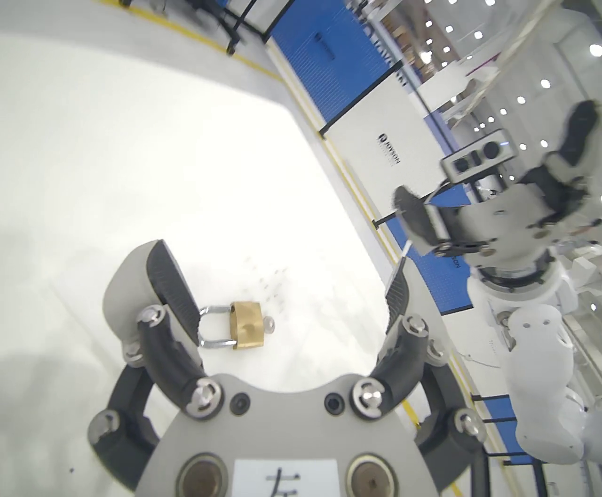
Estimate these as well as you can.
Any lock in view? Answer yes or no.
yes

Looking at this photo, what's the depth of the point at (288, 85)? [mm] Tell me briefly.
Close to 2849 millimetres.

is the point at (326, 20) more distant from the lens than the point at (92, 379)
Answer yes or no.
yes

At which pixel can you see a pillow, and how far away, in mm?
There isn't a pillow in this view.

